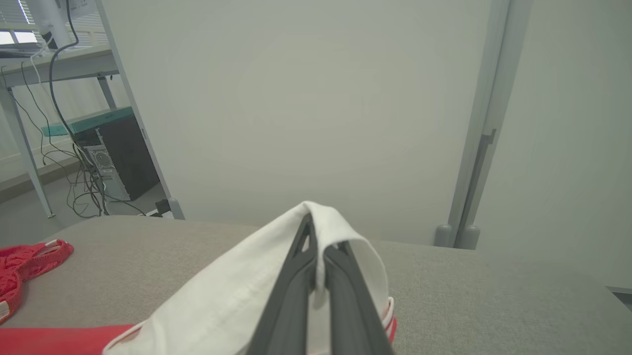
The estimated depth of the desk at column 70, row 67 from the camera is 0.740 m.
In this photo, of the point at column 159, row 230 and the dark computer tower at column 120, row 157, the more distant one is the dark computer tower at column 120, row 157.
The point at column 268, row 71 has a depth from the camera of 0.602 m.
